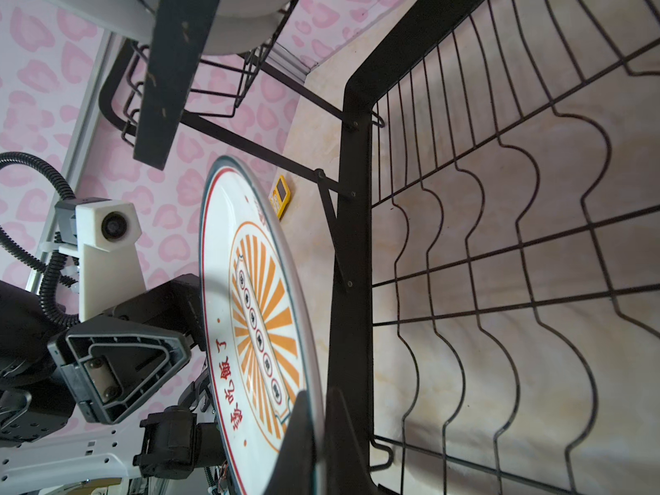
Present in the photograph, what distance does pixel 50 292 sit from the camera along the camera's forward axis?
8.35 inches

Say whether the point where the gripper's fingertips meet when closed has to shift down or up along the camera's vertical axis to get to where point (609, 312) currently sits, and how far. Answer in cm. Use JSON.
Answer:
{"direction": "up", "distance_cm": 1.9}

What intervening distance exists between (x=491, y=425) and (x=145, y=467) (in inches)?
18.12

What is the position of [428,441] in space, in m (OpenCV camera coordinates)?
(0.075, 0.140, 0.216)

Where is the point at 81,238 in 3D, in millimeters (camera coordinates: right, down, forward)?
(-175, -6, 186)

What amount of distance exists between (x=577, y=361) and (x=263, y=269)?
179mm

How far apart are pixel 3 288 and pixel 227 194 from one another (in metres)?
0.21

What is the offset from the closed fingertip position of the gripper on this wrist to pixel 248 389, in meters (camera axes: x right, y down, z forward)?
(-0.042, 0.027, 0.067)

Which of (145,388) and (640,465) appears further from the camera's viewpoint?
(145,388)

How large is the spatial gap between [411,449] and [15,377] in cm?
32.1

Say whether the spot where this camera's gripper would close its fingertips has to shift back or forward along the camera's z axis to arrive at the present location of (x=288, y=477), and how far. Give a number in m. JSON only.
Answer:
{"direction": "back", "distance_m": 0.034}

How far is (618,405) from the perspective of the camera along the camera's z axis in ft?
0.48

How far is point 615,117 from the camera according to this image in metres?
0.17

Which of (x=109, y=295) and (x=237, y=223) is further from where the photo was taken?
(x=109, y=295)

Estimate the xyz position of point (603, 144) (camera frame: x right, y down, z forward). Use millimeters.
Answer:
(162, -57, 173)

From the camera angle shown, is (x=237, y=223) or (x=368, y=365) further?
(x=368, y=365)

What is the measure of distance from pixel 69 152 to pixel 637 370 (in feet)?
2.67

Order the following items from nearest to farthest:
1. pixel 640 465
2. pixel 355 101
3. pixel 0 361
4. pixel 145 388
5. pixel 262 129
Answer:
pixel 640 465, pixel 145 388, pixel 0 361, pixel 355 101, pixel 262 129

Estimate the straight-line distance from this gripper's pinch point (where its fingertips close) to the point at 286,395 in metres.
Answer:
0.03

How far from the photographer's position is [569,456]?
0.15 m

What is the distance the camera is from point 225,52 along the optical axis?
0.12 m

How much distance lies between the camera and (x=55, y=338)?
173 millimetres

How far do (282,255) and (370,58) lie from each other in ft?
1.07

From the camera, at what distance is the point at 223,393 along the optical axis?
7.48 inches

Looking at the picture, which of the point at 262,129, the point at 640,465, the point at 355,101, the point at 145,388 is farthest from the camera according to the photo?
the point at 262,129

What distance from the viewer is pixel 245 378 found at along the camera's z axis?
16.4 cm

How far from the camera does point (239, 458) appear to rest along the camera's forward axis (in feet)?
0.55
